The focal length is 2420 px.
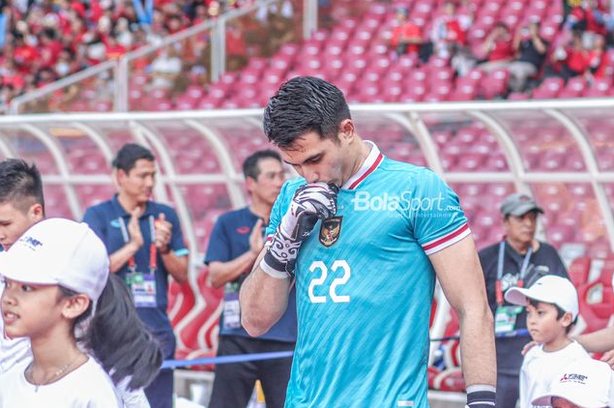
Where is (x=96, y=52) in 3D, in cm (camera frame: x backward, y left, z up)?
(-4239, 369, 265)

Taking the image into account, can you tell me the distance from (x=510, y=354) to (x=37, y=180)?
480cm

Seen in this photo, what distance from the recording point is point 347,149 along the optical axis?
743cm

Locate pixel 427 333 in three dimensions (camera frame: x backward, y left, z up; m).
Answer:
(-7.47, -0.37, -0.40)

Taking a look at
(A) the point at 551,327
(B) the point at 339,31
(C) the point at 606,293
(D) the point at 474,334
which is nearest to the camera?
(D) the point at 474,334

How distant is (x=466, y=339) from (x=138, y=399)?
1030 mm

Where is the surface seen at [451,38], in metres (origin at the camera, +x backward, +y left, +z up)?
(-33.32, -1.98, 2.28)

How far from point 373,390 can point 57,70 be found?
36.0 m

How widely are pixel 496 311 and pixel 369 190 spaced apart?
24.3ft

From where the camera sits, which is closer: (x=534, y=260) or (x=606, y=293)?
(x=534, y=260)

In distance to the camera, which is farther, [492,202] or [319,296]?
[492,202]

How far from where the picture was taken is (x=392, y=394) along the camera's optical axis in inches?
286

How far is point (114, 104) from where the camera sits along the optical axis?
96.0 feet

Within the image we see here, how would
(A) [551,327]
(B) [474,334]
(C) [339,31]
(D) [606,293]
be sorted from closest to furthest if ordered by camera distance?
(B) [474,334] < (A) [551,327] < (D) [606,293] < (C) [339,31]

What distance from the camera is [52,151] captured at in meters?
22.7

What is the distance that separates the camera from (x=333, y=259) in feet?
24.4

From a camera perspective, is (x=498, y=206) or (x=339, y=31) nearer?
(x=498, y=206)

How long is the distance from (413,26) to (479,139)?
15.9 meters

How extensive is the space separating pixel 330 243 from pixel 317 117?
45 cm

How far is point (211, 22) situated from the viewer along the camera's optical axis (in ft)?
106

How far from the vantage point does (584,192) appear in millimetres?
18764

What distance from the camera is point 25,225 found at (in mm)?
10556

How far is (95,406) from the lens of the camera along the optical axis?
667cm
